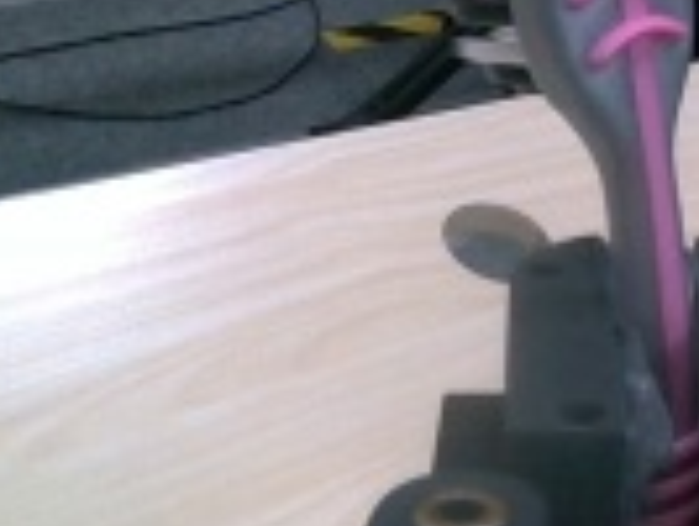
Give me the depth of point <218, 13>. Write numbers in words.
one hundred seventy-six centimetres
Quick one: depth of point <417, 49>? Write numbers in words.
one hundred eighty centimetres
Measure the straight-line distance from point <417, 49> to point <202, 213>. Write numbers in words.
one hundred thirty-eight centimetres
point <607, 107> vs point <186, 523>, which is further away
point <186, 523>
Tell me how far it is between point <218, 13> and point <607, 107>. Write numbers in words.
one hundred seventy-two centimetres
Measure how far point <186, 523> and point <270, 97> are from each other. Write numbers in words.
one hundred thirty-one centimetres
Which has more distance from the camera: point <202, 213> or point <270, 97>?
point <270, 97>
